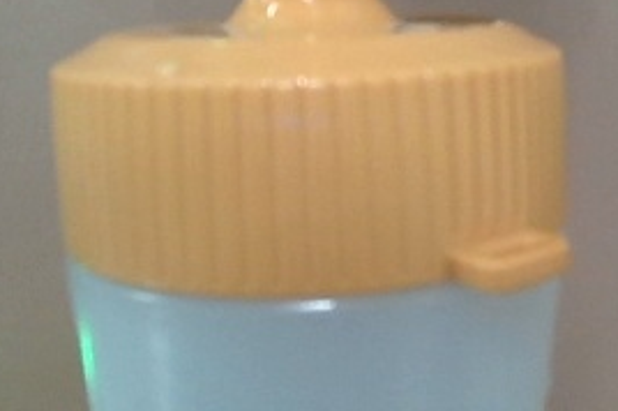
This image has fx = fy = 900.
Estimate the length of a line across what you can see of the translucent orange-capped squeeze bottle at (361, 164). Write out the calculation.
Physical size ≈ 5.1 cm
Opposite edges: (58, 172), (560, 159)
Size in the image = √((560 - 58)² + (172 - 159)²) = 502 px
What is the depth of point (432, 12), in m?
0.420
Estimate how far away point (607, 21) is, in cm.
39.4
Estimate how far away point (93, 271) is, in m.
0.089
